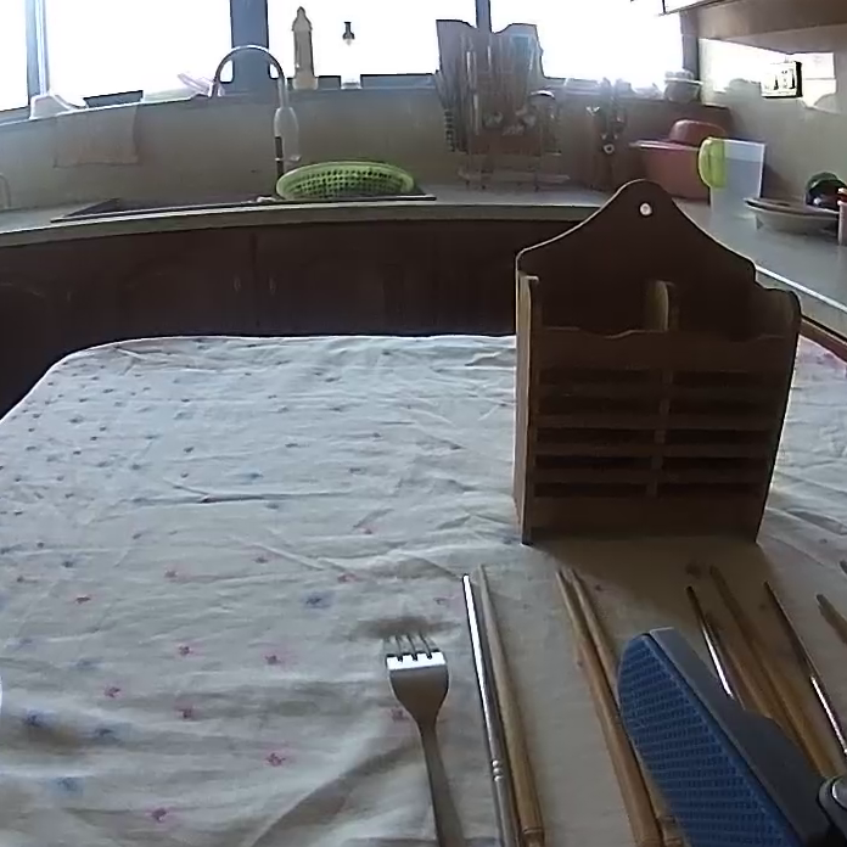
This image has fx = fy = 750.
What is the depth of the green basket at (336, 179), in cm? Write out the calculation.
Actual size ≈ 29.0 cm
Opposite edges: (276, 183), (412, 178)
Apparent size = sqrt((412 - 276)^2 + (183 - 178)^2) = 136 px
Depth = focal length * actual size / apparent size = 750 * 29.0 / 136 = 159.9 cm
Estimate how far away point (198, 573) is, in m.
0.375
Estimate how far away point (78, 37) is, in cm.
196.9
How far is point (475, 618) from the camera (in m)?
0.326
